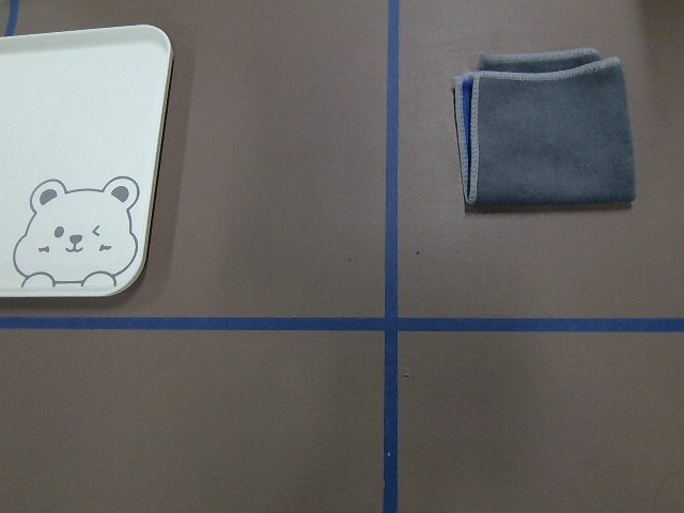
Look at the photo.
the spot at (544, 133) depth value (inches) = 15.5
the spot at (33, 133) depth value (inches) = 18.5
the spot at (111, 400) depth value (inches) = 15.3
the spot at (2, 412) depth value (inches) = 15.7
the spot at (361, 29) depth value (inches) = 17.9
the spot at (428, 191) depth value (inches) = 15.9
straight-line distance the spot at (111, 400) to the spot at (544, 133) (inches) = 15.9
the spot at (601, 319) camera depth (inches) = 14.2
